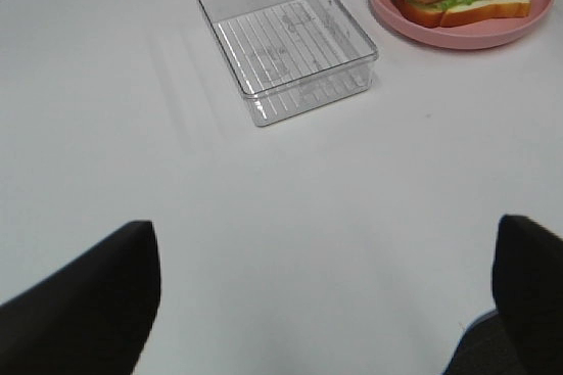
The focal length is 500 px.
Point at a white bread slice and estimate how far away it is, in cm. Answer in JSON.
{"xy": [484, 9], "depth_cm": 55.0}
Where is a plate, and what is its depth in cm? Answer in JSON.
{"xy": [488, 33], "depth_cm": 54.7}
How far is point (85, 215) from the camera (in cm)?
42.0
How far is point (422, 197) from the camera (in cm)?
41.9
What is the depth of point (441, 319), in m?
0.354
